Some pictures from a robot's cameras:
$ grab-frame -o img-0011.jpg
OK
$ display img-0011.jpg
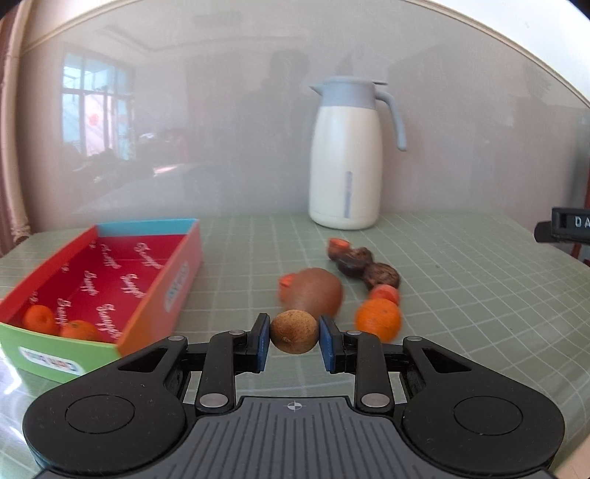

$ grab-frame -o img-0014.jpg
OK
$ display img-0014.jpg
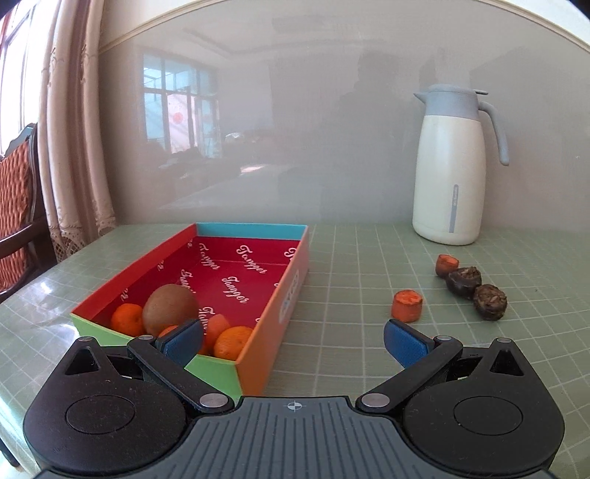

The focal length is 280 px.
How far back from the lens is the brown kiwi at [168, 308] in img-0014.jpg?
around 21.0cm
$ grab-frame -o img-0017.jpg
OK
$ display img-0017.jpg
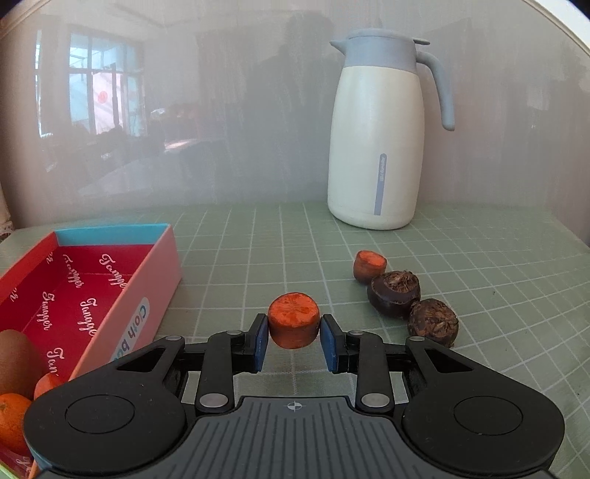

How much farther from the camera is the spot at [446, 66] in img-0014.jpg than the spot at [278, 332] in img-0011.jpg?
25.1cm
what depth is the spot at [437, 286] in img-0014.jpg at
around 29.7cm
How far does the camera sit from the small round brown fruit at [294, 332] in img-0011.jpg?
around 12.7cm
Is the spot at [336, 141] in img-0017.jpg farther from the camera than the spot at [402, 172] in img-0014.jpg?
no
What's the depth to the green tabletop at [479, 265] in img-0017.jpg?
around 26.9cm
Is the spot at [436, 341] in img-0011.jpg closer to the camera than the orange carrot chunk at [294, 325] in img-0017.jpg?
no
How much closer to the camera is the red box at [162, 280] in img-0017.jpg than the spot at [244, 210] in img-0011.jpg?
34.8cm
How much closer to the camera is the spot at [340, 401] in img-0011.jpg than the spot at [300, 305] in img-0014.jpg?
22.3cm
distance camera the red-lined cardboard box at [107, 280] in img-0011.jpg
around 28.9cm
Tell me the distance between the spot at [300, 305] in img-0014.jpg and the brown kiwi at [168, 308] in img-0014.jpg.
around 13.4cm
